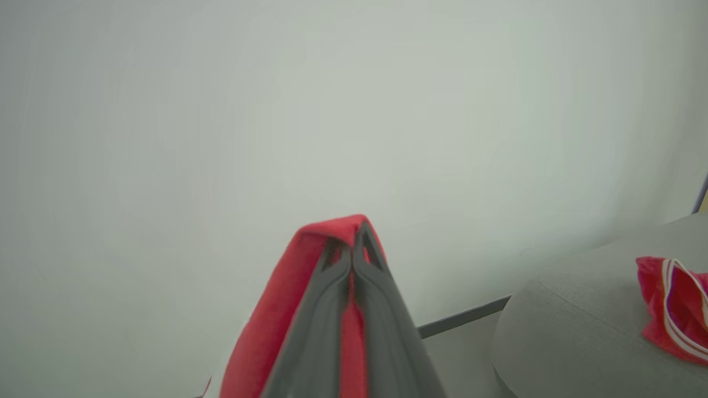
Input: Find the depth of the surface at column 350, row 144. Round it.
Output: The camera is 0.60 m from the surface at column 350, row 144.
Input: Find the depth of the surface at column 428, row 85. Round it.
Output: The camera is 0.63 m from the surface at column 428, row 85.
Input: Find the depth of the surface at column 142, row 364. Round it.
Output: The camera is 0.55 m from the surface at column 142, row 364.
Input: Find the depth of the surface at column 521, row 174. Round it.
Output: The camera is 0.84 m from the surface at column 521, row 174.
